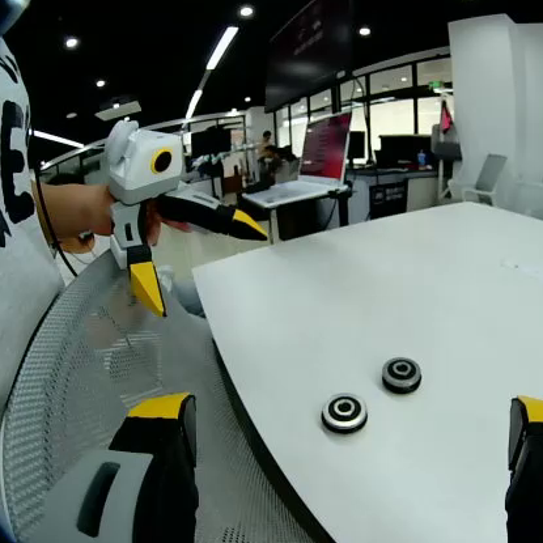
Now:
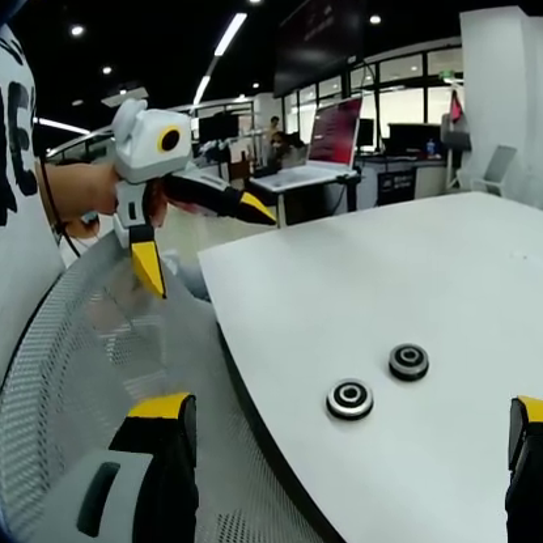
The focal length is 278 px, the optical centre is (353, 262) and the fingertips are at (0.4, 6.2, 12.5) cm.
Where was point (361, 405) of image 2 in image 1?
[356, 419]
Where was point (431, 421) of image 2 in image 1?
[425, 433]
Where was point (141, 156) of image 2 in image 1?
[135, 178]
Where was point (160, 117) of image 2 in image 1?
[152, 138]
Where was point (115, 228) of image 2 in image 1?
[112, 247]
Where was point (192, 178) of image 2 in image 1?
[185, 197]
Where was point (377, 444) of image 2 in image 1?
[372, 456]
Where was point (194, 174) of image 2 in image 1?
[186, 193]
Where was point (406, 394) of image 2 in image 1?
[400, 407]
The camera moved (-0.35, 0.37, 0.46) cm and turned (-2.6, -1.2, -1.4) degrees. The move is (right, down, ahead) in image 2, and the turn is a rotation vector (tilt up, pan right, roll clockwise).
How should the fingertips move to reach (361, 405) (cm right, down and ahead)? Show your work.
Match in image 1: (356, 419)
Lens distortion: too large to triangulate
Estimated depth ~ 22.5 cm
Right of the camera ~ 0.8 cm
Down from the camera ~ 12.8 cm
Offset = (right, down, depth) - fingertips = (0.8, 12.8, 22.5) - (0.4, 6.2, 12.5) = (0.4, 6.6, 10.0) cm
Between the fingers? no
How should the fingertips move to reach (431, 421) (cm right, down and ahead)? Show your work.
Match in image 1: (425, 433)
Lens distortion: too large to triangulate
Estimated depth ~ 22.3 cm
Right of the camera ~ 7.3 cm
Down from the camera ~ 15.0 cm
Offset = (right, down, depth) - fingertips = (7.3, 15.0, 22.3) - (0.4, 6.2, 12.5) = (6.9, 8.8, 9.8) cm
Between the fingers? no
